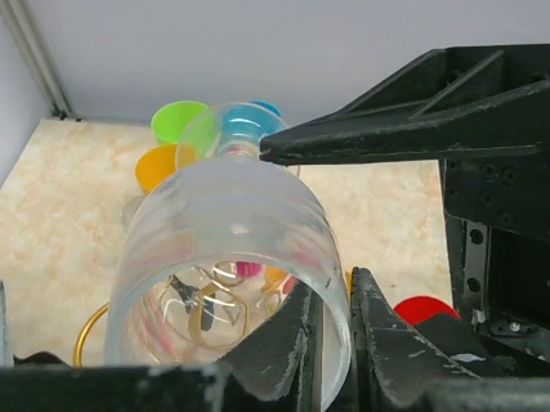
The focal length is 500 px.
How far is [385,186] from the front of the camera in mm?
826

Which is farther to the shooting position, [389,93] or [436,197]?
[436,197]

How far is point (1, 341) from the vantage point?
495 millimetres

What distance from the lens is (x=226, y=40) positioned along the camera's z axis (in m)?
0.839

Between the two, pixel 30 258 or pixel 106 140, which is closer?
pixel 30 258

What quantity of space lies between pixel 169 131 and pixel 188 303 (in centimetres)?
57.5

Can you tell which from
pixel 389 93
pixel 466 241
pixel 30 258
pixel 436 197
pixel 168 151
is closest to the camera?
pixel 389 93

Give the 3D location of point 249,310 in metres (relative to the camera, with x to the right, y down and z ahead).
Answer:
(-0.008, 0.034, 0.167)

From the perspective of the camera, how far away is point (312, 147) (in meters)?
0.124

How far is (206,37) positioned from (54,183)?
1.107 feet

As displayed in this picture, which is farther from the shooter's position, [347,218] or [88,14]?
[88,14]

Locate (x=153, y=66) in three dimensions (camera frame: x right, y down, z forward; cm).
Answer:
(-20.6, -24.0, 90.1)

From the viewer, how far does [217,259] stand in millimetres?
124

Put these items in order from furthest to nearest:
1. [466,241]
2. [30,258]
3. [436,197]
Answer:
1. [436,197]
2. [30,258]
3. [466,241]

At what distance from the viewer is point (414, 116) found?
0.127 metres

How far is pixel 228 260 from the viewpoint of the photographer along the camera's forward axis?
0.406 feet

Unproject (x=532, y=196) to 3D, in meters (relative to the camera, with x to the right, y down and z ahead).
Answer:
(0.082, -0.003, 0.152)

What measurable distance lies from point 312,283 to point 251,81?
808mm

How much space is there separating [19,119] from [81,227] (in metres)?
0.244

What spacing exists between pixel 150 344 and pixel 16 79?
2.815 feet

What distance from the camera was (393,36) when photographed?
2.586 ft

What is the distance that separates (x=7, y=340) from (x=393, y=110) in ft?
1.584

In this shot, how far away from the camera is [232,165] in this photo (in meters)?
0.163
